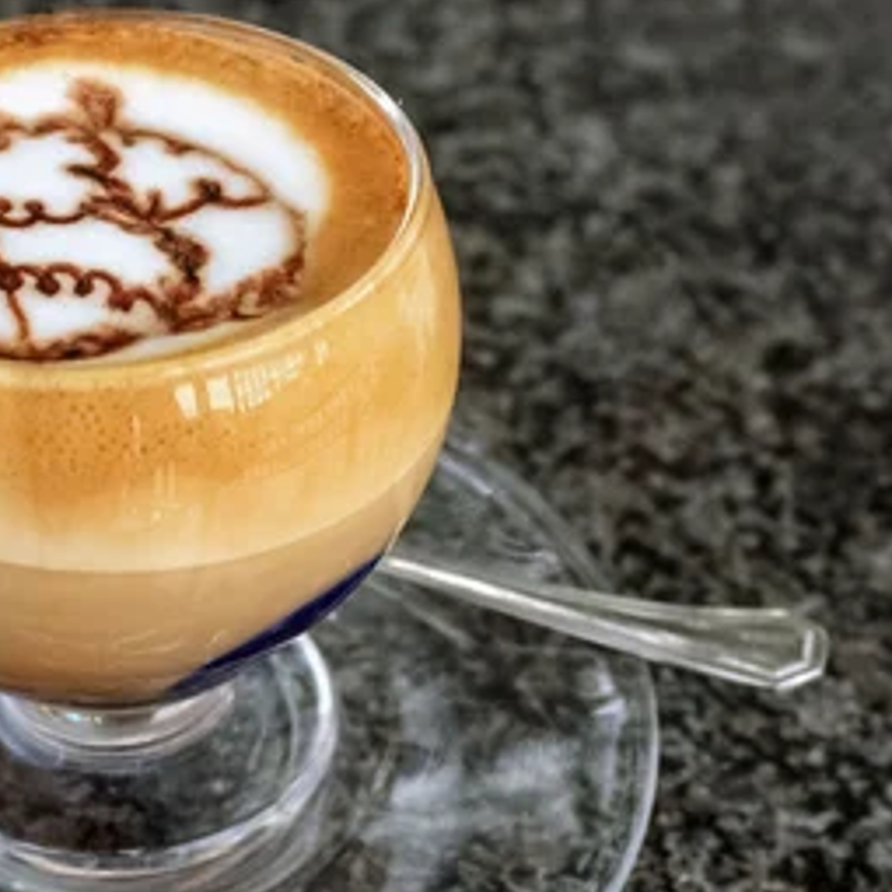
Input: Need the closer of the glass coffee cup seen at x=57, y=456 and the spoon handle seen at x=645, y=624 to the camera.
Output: the glass coffee cup
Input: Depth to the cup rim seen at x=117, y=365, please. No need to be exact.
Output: about 414 millimeters
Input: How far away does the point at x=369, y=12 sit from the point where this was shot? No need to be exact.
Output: about 651 millimeters
